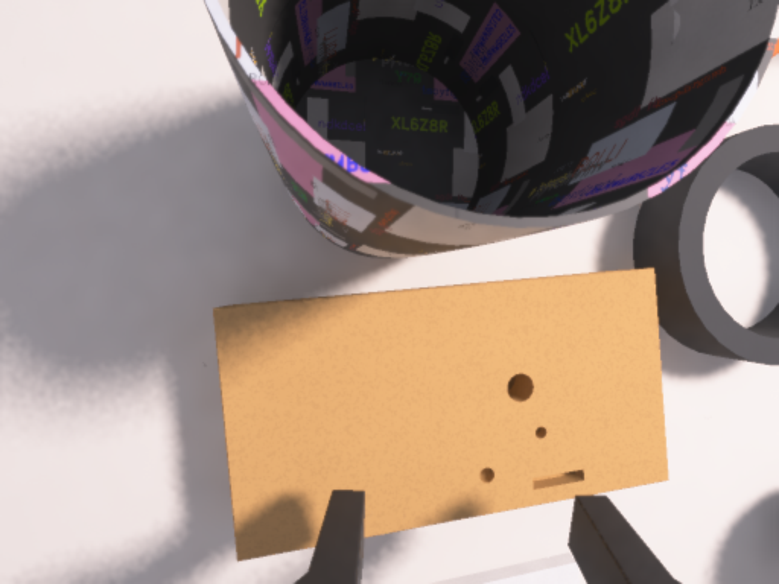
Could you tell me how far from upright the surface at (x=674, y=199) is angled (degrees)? about 0 degrees
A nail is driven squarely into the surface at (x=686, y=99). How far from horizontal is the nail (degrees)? about 0 degrees
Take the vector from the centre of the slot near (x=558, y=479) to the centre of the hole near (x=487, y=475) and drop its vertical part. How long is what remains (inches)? about 1 inch
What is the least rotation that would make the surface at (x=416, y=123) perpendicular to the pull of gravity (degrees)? about 0 degrees
